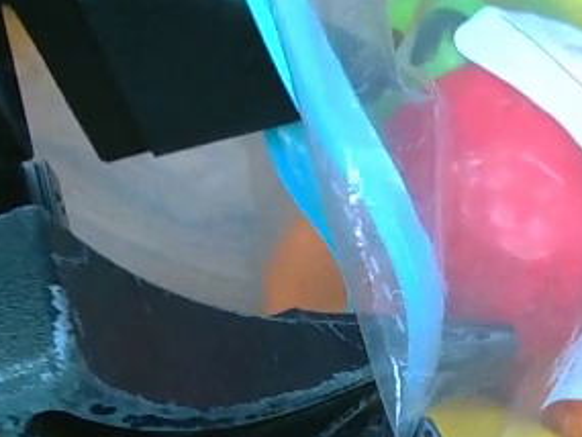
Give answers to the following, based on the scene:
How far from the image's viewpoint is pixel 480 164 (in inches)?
6.53

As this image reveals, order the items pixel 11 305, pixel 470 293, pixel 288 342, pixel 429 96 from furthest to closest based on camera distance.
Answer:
pixel 429 96, pixel 470 293, pixel 288 342, pixel 11 305

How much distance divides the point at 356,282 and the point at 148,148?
0.093 meters

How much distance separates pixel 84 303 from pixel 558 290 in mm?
106

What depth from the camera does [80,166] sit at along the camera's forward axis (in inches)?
14.13

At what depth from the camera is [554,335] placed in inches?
6.58

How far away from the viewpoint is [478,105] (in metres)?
0.177

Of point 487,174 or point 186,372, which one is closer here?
point 186,372

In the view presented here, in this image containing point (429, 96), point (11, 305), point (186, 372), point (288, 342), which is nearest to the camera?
point (11, 305)

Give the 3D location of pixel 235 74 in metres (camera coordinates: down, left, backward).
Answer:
(-0.033, 0.012, -0.200)

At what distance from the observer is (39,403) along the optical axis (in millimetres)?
82

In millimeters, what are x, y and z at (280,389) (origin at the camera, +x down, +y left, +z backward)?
(26, 2, -121)

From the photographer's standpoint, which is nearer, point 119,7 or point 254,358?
point 254,358

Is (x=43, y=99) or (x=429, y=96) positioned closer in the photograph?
(x=429, y=96)

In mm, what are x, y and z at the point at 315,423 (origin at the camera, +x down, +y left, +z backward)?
(37, -4, -143)

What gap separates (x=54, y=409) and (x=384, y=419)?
68 millimetres

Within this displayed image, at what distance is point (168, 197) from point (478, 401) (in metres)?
0.205

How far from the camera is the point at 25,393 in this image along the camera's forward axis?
8.0 centimetres

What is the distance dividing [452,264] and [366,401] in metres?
0.033

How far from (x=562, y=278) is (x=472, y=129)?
0.122ft

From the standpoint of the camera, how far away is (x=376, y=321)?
0.444 feet

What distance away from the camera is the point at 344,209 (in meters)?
0.143

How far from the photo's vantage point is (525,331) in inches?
6.43
